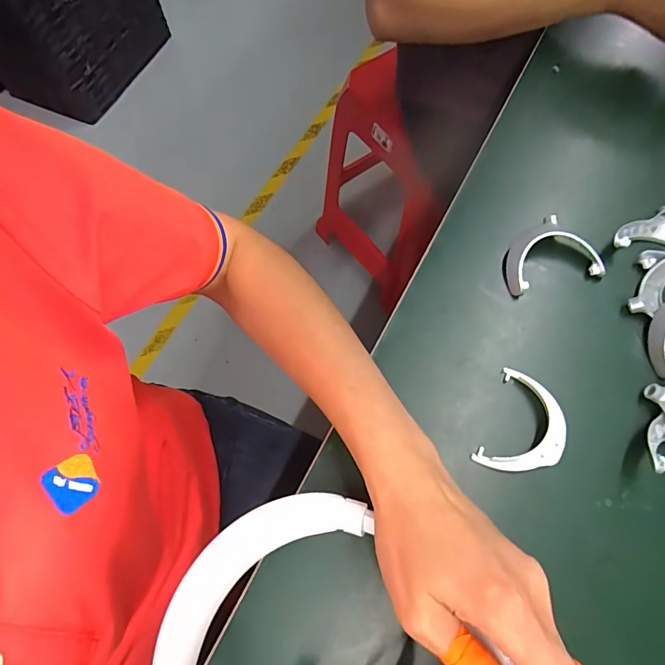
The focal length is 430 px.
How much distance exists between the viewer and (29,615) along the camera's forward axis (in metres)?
0.189

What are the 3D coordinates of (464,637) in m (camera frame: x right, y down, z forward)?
(0.056, 0.131, 0.187)

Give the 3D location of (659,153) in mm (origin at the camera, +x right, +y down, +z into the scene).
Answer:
(293, -160, 390)

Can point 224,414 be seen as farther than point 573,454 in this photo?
Yes

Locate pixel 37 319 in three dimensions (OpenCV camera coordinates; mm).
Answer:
(-137, -6, 203)

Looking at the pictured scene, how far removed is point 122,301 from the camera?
25.2cm

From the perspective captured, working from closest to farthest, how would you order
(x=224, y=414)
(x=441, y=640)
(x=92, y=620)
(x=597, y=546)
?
(x=441, y=640), (x=92, y=620), (x=597, y=546), (x=224, y=414)

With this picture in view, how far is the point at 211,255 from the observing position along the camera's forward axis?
277 millimetres

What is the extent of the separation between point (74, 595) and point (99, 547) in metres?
0.021

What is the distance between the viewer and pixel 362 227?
45.77 inches

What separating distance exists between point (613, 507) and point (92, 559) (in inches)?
11.79

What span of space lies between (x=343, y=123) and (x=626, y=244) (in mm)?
655

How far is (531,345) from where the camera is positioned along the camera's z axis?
32.1cm

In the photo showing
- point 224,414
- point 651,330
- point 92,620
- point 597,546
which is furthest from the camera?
point 224,414

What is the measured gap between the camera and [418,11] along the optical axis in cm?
43.0

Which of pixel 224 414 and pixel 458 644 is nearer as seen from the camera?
pixel 458 644

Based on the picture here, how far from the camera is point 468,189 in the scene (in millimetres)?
375

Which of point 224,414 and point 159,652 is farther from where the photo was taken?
point 224,414

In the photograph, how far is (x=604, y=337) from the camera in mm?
324

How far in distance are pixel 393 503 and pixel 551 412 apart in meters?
0.137

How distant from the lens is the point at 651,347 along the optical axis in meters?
0.306

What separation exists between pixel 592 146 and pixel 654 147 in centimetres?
5.9

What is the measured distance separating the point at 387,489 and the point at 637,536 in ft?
0.565
